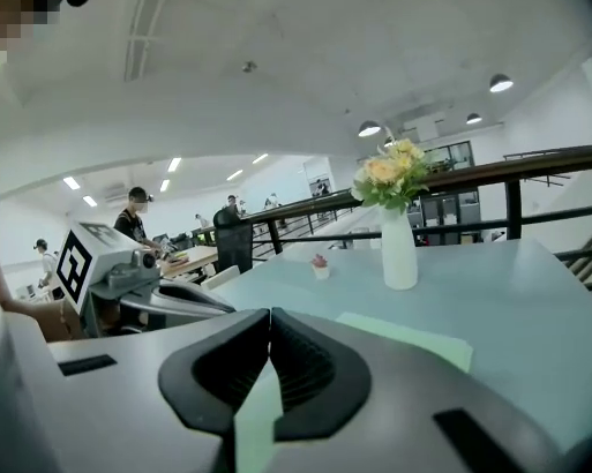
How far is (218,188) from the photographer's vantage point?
5081 mm

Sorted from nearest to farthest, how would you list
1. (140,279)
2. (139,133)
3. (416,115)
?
(140,279) < (139,133) < (416,115)

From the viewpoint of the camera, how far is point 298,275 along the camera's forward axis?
696mm

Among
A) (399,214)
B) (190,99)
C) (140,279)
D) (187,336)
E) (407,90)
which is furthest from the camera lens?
(407,90)

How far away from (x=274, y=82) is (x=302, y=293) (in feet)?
12.093

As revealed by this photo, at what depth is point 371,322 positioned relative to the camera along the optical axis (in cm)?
31.5

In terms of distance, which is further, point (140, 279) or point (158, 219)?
point (158, 219)

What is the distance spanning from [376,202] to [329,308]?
29.5cm

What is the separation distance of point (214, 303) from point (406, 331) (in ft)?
1.004

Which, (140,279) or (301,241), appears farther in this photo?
(301,241)

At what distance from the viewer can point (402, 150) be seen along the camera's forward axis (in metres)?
0.310

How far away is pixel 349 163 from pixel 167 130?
5.478 m

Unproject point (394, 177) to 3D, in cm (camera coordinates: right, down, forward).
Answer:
(19.4, -11.2, 31.2)

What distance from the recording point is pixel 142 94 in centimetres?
141.0

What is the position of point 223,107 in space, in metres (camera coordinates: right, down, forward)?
(-1.163, -2.145, 2.293)

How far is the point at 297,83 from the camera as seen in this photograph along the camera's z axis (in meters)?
2.715

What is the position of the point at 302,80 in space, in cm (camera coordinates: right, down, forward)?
(22.4, -302.0, 266.2)

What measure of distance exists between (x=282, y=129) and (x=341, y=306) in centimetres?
373.1

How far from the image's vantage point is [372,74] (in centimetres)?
272.9

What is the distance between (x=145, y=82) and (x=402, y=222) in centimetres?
332.1

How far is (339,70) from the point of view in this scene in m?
2.569

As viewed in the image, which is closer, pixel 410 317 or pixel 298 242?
pixel 410 317

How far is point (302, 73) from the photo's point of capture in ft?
8.148
